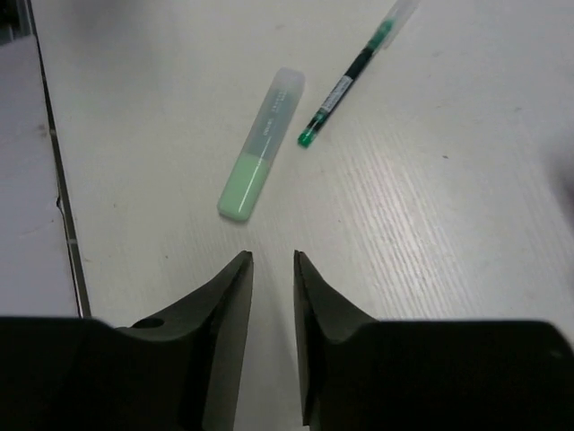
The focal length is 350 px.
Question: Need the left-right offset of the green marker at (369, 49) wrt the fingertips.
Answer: right by 67 millimetres

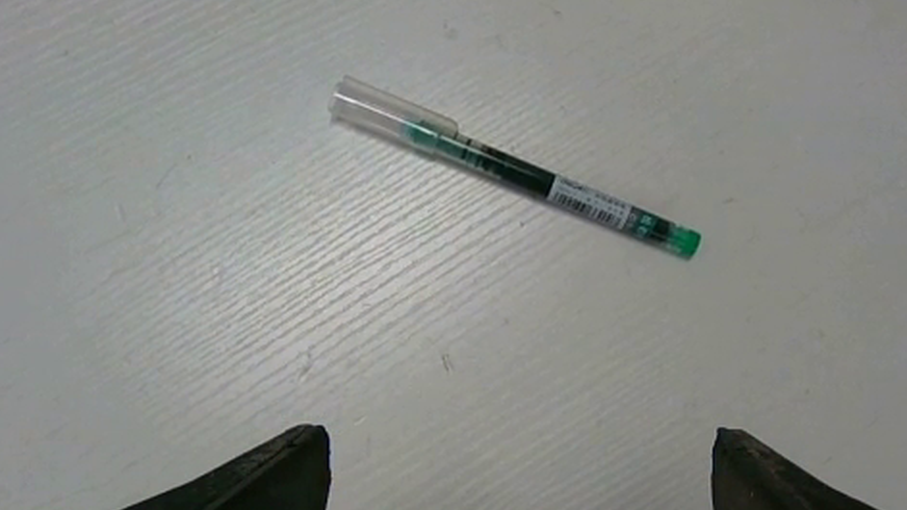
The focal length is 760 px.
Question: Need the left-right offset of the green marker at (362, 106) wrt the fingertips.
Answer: left by 61 millimetres

